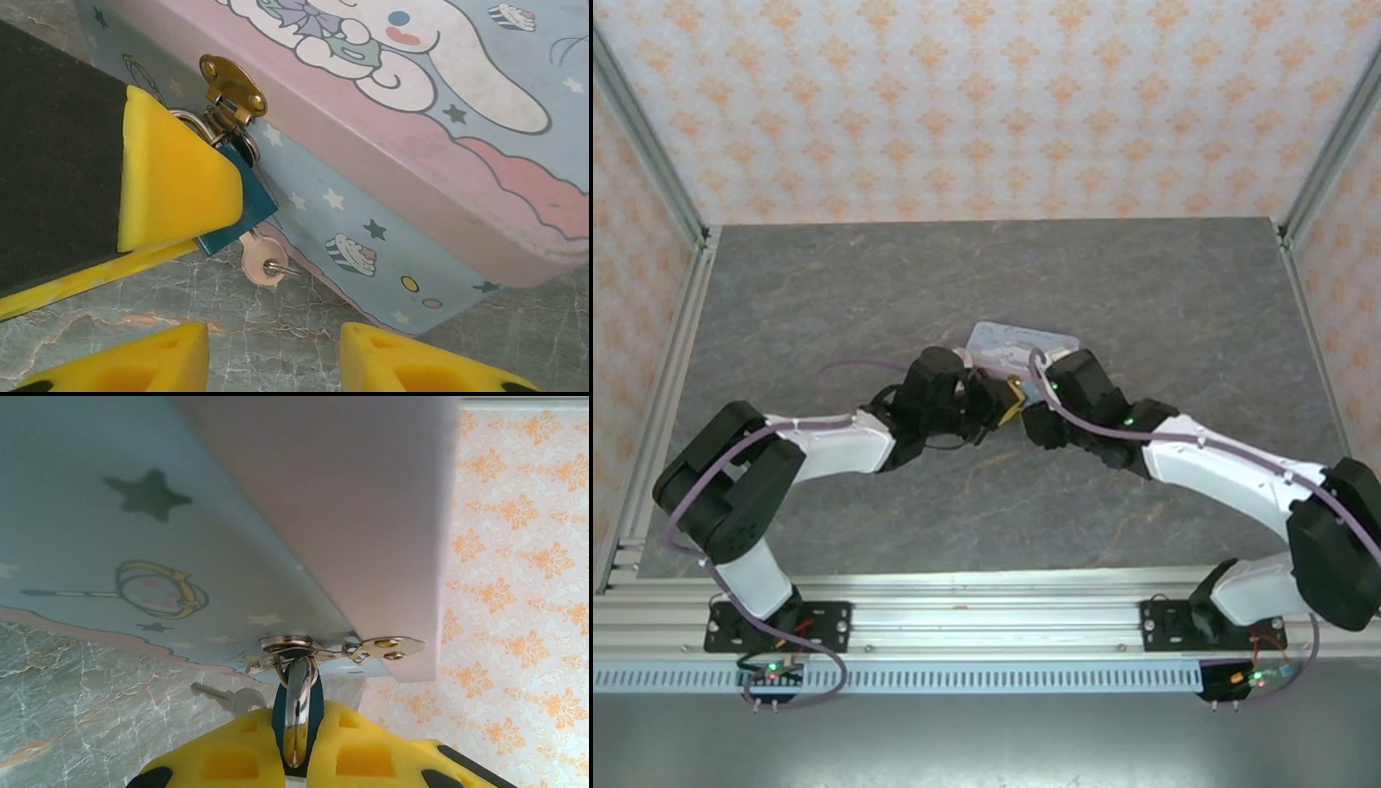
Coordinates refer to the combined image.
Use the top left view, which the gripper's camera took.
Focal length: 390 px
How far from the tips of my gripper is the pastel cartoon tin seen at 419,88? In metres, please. 0.069
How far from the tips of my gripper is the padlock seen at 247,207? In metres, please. 0.035
